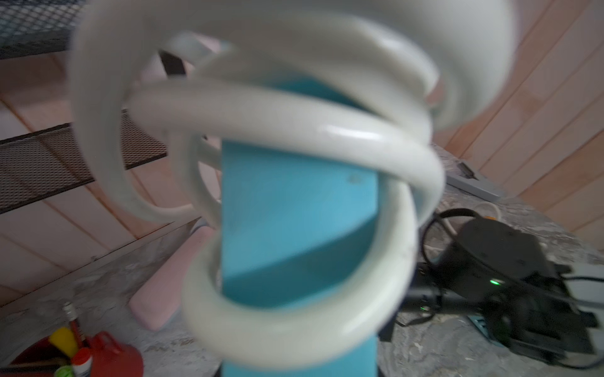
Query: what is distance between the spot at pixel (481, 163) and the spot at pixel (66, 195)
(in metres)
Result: ~0.987 metres.
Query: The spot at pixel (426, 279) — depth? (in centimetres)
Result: ~24.6 centimetres.
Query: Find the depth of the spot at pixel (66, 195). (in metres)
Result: ~0.303 metres.
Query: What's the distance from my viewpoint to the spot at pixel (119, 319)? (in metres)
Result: ~0.353 metres.
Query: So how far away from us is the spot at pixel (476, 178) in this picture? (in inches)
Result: ~22.7 inches.
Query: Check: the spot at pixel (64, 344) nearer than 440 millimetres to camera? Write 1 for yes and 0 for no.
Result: 1
